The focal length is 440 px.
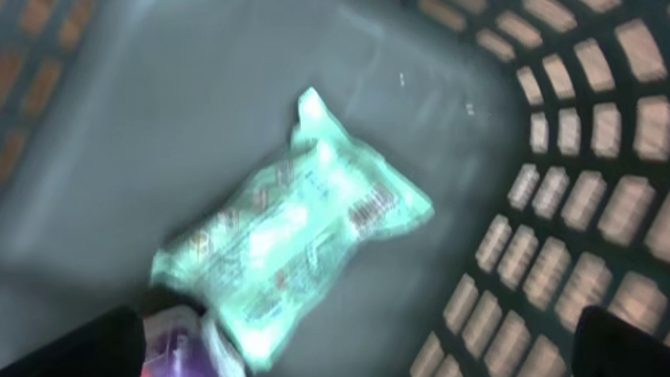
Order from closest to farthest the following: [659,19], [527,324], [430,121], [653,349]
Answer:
[653,349] → [659,19] → [527,324] → [430,121]

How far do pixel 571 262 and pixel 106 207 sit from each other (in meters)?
0.243

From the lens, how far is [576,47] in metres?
0.174

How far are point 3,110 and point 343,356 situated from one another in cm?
21.6

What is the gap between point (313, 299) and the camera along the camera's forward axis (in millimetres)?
253

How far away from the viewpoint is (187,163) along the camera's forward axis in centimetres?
25.3

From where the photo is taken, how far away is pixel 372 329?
256 millimetres

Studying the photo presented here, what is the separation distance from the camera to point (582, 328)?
90 mm

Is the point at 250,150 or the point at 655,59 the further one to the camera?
the point at 250,150

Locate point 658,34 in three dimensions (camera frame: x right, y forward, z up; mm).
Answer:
(109, 140, 52)

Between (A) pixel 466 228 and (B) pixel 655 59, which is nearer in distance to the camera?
(B) pixel 655 59

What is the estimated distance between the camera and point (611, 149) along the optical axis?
0.560ft

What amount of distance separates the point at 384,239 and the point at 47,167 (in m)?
0.196

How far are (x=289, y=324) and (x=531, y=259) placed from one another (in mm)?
129

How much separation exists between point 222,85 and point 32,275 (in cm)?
15.5

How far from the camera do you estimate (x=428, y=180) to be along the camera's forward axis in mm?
249

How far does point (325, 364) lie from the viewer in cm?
25.8

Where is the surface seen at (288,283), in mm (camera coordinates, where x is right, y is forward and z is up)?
(-25, 235, -51)

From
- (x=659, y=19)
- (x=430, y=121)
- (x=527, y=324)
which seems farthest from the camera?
(x=430, y=121)

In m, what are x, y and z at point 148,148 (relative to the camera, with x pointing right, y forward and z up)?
(-0.107, 0.253, 0.023)

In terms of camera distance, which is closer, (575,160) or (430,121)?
(575,160)

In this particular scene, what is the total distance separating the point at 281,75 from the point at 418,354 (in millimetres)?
178

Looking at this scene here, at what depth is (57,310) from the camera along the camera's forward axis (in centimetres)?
25.7
